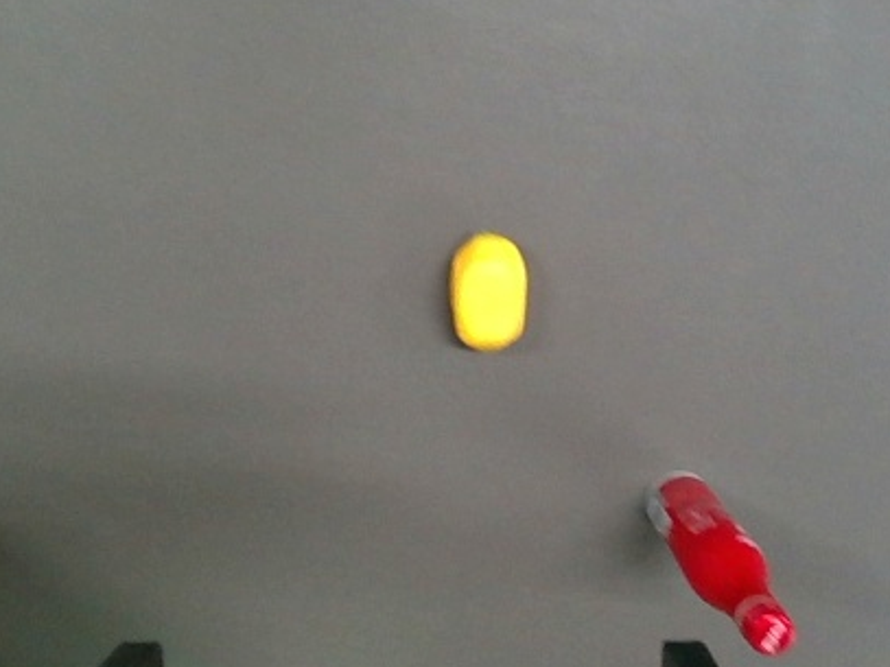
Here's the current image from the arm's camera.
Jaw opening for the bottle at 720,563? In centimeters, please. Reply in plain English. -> The physical width of the bottle at 720,563 comes out to 4.9 centimeters.
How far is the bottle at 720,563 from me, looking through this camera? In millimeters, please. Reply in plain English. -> The bottle at 720,563 has a depth from the camera of 536 millimeters.
